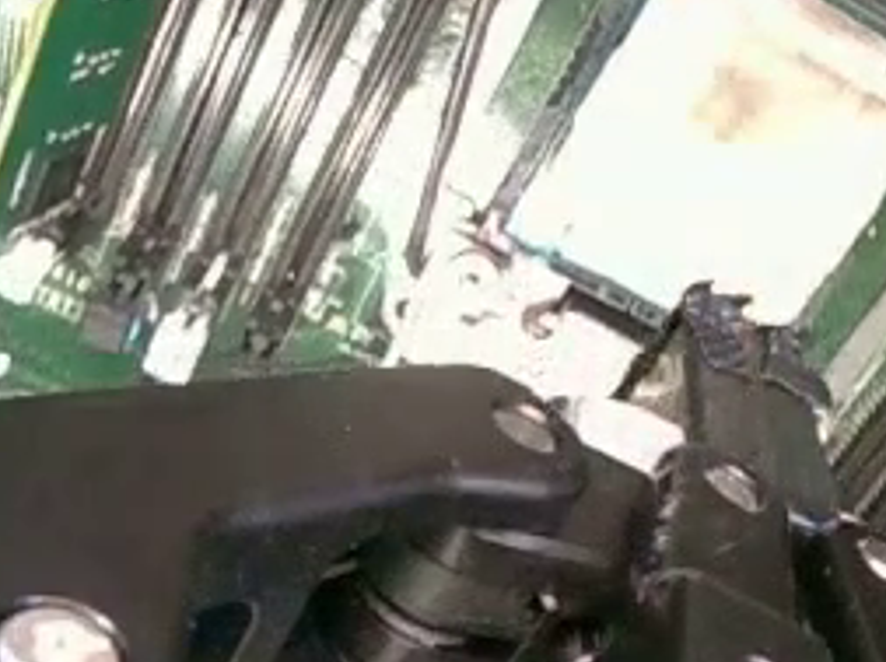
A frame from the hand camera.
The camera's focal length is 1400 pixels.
Quick one: depth of the cpu (millimeters)? -> Roughly 191 mm.
I'm about to grab the cpu. How wide is it (millimeters)? -> Roughly 44 mm.
